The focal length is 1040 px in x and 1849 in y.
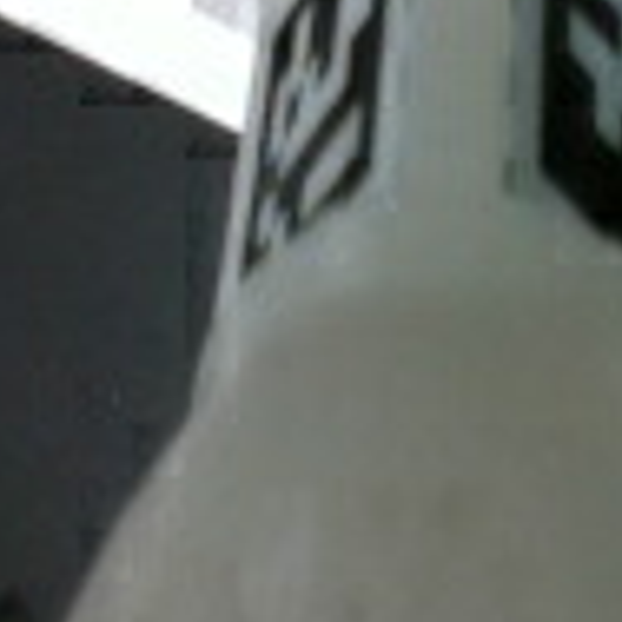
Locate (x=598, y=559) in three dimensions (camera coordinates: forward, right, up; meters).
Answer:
(0.063, 0.017, -0.008)

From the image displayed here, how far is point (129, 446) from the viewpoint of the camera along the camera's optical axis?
26.9cm

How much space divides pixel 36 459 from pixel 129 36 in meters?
0.13

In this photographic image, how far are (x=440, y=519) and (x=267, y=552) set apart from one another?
1.1 cm

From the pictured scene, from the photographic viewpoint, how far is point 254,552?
66mm

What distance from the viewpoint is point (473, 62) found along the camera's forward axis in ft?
0.26

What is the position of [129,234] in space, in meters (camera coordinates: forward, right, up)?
(0.234, -0.040, 0.010)

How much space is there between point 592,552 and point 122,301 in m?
0.19

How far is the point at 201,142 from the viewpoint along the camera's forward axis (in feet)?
0.72

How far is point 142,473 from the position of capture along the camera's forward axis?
0.899 feet

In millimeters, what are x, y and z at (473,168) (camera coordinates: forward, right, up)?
(75, 12, 6)

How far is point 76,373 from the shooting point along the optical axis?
0.844ft

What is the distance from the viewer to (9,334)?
253 millimetres

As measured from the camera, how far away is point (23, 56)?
0.21 metres

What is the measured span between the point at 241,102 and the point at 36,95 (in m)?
0.07

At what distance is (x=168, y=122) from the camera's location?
21.7 centimetres
